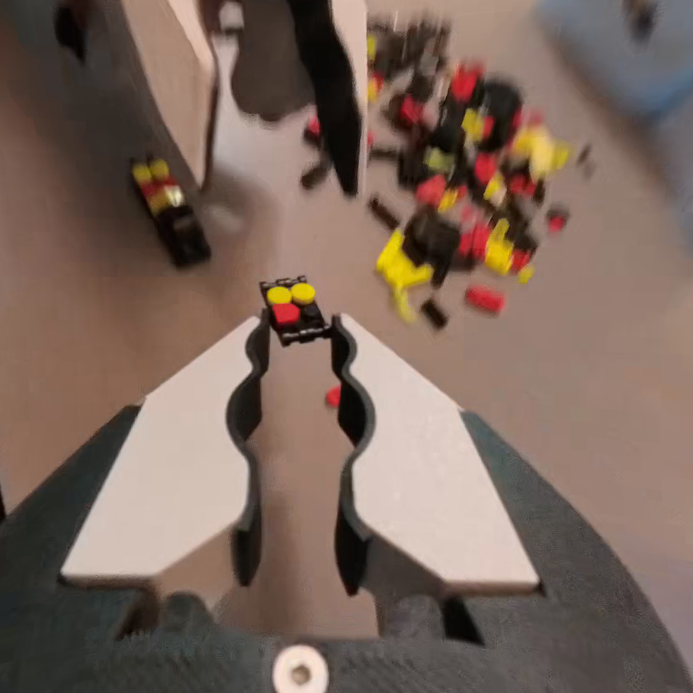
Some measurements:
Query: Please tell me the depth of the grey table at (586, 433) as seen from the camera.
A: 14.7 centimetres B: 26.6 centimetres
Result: B
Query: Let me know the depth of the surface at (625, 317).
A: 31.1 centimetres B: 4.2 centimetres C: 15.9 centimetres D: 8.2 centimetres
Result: A
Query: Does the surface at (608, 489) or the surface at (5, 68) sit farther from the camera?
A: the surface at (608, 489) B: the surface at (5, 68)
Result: A
